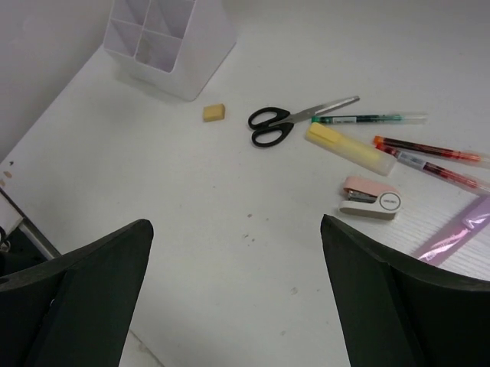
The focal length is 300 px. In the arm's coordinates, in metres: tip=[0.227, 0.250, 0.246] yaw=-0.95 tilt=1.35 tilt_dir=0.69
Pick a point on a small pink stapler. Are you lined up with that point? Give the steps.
Small pink stapler: pixel (371, 199)
Spot straight below the gripper: (304, 288)
Offset right in the image ~ 0.087 m
Offset up in the image ~ 0.087 m
Image right, in the arm's axes = (cos(yaw), sin(yaw)) = (cos(-0.95), sin(-0.95)) = (0.582, -0.813)
Image up, in the arm's axes = (-sin(yaw), cos(yaw)) = (0.813, 0.582)
Move = offset right * image right + offset up * image up = 0.087 * (0.582, -0.813) + 0.087 * (0.813, 0.582) = (0.121, -0.020) m
Goal = tip + move = (0.227, 0.250) + (0.121, -0.020) = (0.348, 0.230) m
Length of the move = sqrt(0.121**2 + (-0.020)**2) = 0.123 m
Lined up (within 0.02 m)? 0.123 >= 0.02, so no
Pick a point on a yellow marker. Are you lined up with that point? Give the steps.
Yellow marker: pixel (351, 149)
Spot straight below the gripper: (304, 288)
Offset right in the image ~ 0.075 m
Offset up in the image ~ 0.159 m
Image right, in the arm's axes = (cos(yaw), sin(yaw)) = (cos(-0.95), sin(-0.95)) = (0.582, -0.813)
Image up, in the arm's axes = (-sin(yaw), cos(yaw)) = (0.813, 0.582)
Move = offset right * image right + offset up * image up = 0.075 * (0.582, -0.813) + 0.159 * (0.813, 0.582) = (0.173, 0.032) m
Goal = tip + move = (0.227, 0.250) + (0.173, 0.032) = (0.400, 0.282) m
Length of the move = sqrt(0.173**2 + 0.032**2) = 0.176 m
Lined up (within 0.02 m)? 0.176 >= 0.02, so no
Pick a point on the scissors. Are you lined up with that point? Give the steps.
Scissors: pixel (283, 122)
Spot straight below the gripper: (304, 288)
Offset right in the image ~ -0.005 m
Offset up in the image ~ 0.221 m
Image right, in the arm's axes = (cos(yaw), sin(yaw)) = (cos(-0.95), sin(-0.95)) = (0.582, -0.813)
Image up, in the arm's axes = (-sin(yaw), cos(yaw)) = (0.813, 0.582)
Move = offset right * image right + offset up * image up = -0.005 * (0.582, -0.813) + 0.221 * (0.813, 0.582) = (0.177, 0.133) m
Goal = tip + move = (0.227, 0.250) + (0.177, 0.133) = (0.404, 0.383) m
Length of the move = sqrt(0.177**2 + 0.133**2) = 0.221 m
Lined up (within 0.02 m)? 0.221 >= 0.02, so no
